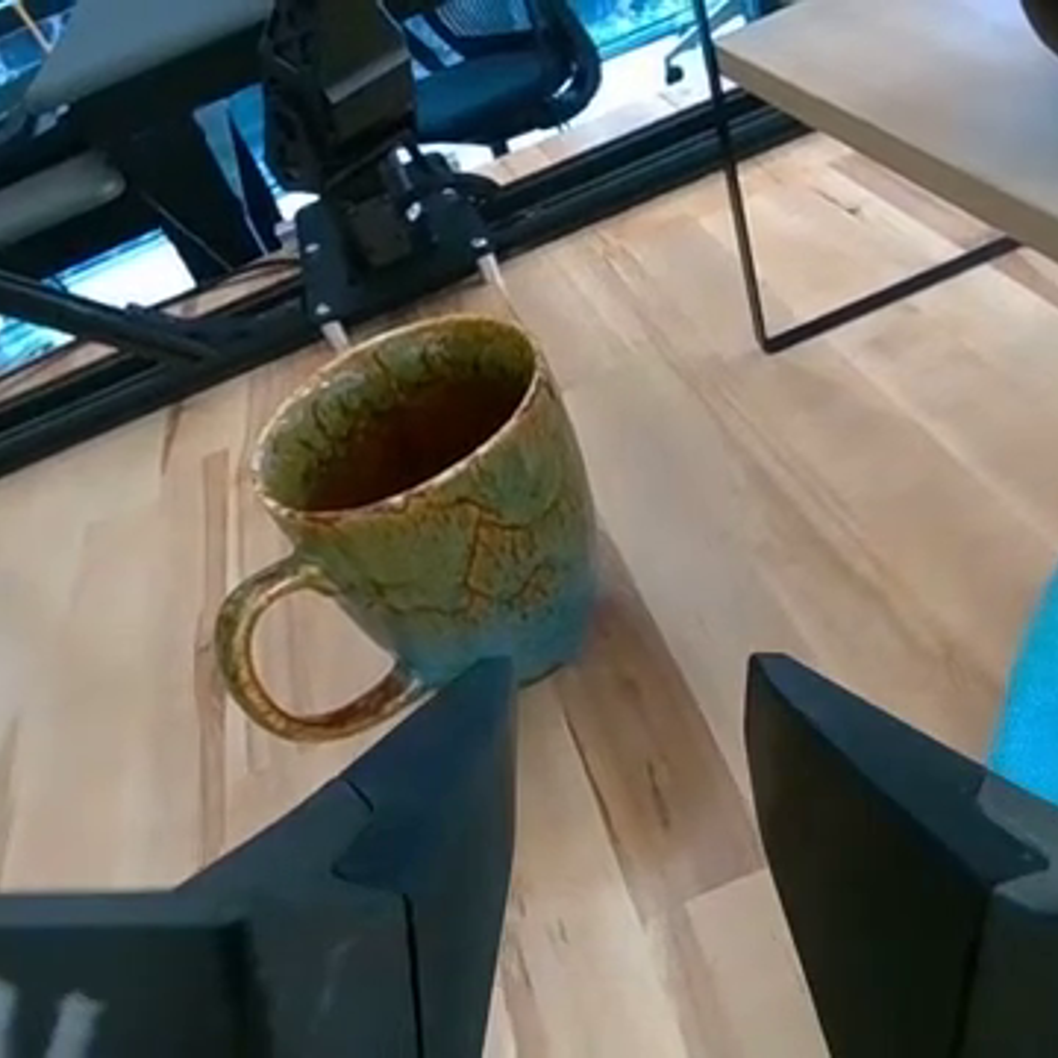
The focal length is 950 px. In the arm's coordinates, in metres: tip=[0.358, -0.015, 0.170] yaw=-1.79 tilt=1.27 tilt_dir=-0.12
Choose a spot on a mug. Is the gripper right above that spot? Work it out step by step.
Mug: pixel (486, 571)
Going straight down, the gripper lands: below the image
Offset right in the image ≈ -0.065 m
Offset up in the image ≈ 0.148 m
Image right, in the arm's axes = (cos(yaw), sin(yaw)) = (cos(-1.79), sin(-1.79)) = (-0.217, -0.976)
Image up, in the arm's axes = (-sin(yaw), cos(yaw)) = (0.976, -0.217)
Move = offset right × image right + offset up × image up = -0.065 × (-0.217, -0.976) + 0.148 × (0.976, -0.217) = (0.159, 0.031) m
Goal = tip + move = (0.358, -0.015) + (0.159, 0.031) = (0.517, 0.016) m
Distance to move = √(0.159² + 0.031²) = 0.162 m
Lined up (within 0.02 m)? 0.162 ≥ 0.02, so no
